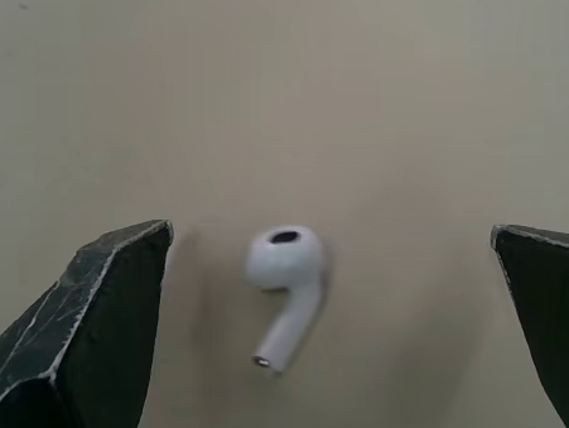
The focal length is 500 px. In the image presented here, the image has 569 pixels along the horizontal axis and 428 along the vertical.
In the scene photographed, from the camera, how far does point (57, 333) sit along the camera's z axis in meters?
0.06

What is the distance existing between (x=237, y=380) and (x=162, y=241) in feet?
0.11

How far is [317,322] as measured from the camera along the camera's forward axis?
109 mm

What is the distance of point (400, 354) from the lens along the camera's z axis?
0.11 m

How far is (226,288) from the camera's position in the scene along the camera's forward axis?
110 millimetres

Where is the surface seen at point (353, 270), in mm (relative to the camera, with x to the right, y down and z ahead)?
(16, 13, 111)

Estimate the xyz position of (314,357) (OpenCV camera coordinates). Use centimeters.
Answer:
(0.7, 3.1, 10.7)

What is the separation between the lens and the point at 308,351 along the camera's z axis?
4.22 inches

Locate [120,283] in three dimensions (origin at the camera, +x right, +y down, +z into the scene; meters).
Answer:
(-0.025, 0.010, 0.077)

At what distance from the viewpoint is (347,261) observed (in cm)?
11.2

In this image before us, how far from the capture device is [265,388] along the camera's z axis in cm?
10.4

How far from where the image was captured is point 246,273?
0.365 ft

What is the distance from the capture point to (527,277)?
90 millimetres

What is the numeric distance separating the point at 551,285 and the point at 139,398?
71mm
